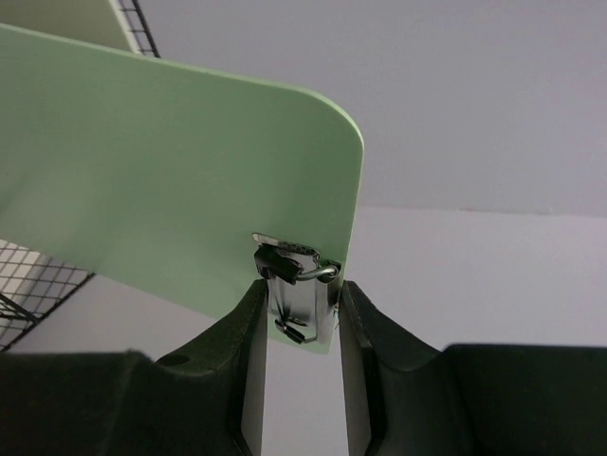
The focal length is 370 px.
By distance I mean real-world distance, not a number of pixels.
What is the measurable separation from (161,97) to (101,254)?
12.3cm

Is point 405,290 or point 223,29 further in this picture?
point 405,290

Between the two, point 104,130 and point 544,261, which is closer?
point 104,130

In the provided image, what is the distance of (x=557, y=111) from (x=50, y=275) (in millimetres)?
617

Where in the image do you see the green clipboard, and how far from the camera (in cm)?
(171, 161), 12.7 cm

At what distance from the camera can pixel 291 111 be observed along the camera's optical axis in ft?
0.320

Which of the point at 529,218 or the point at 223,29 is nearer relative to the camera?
the point at 223,29

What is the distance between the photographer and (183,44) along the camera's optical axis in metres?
0.351

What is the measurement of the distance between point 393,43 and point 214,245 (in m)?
0.273

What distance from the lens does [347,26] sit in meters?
0.321

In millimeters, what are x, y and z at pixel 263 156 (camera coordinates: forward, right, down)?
(110, -13, -22)

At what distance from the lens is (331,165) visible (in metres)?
0.103

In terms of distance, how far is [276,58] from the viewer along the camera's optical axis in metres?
0.352

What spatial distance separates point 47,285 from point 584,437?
0.556 meters

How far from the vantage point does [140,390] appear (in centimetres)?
3.2

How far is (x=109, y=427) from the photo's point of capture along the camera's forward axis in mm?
30

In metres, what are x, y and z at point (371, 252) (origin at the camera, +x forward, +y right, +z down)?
(0.476, 0.080, 0.027)

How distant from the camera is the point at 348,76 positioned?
1.187 ft
